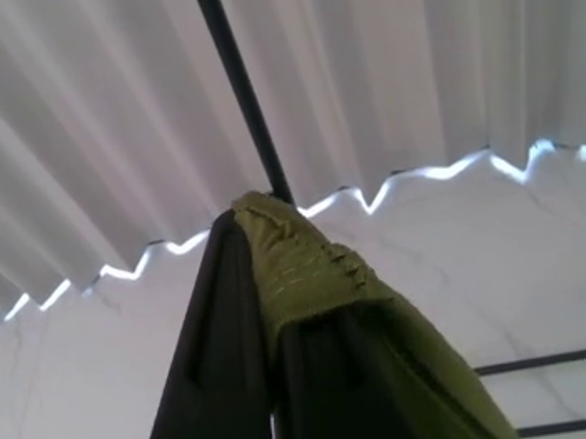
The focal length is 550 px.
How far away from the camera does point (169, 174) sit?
1.562 m

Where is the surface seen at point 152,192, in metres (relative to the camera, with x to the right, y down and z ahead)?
(-0.423, -0.080, 1.594)

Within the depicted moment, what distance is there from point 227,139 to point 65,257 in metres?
0.680

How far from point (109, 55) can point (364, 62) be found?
62.8 centimetres

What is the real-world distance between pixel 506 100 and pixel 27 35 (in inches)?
46.52

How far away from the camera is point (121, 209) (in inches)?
64.35

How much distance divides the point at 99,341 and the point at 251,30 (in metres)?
1.018

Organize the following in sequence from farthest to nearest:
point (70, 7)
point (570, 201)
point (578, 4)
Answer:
1. point (570, 201)
2. point (578, 4)
3. point (70, 7)

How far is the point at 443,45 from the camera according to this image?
1371mm

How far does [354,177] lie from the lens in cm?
161.2

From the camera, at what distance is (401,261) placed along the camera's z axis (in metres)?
1.514

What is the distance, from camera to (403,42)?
1.360 meters

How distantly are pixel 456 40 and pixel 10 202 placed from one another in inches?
50.06

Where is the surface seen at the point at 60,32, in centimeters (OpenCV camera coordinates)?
(-53.1, -43.1, 118.6)

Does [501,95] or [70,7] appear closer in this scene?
[70,7]

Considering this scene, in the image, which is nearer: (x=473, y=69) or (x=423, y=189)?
(x=473, y=69)

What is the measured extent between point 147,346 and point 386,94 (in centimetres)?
97.1

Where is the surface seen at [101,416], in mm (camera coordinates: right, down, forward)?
(-535, 554, 1436)

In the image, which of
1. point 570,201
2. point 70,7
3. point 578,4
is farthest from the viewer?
point 570,201

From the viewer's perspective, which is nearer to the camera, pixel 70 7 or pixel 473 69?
pixel 70 7

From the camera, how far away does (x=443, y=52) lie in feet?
4.550

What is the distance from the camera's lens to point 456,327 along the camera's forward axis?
135.3cm

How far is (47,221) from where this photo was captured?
158.1cm
